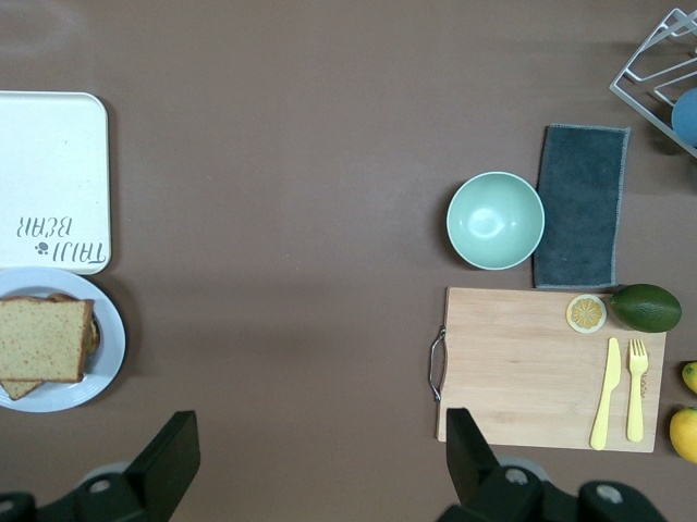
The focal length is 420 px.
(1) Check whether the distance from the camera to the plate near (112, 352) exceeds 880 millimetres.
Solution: Nope.
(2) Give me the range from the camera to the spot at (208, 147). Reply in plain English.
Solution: Roughly 616 millimetres from the viewpoint.
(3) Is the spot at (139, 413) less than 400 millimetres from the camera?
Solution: Nope.
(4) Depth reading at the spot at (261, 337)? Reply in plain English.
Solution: That's 636 millimetres.
